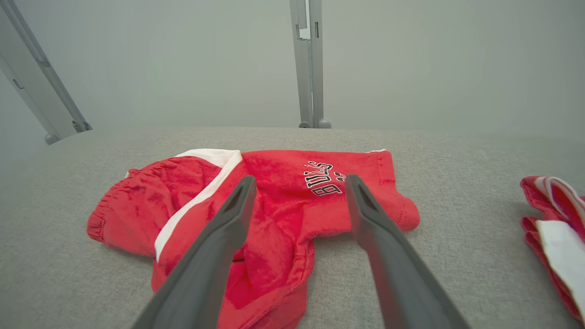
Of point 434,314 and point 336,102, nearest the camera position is point 434,314.
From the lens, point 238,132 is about 414 mm away.
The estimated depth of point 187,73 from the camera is 712 mm.
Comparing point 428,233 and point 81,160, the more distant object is point 81,160.
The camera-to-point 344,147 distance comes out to 328 mm.
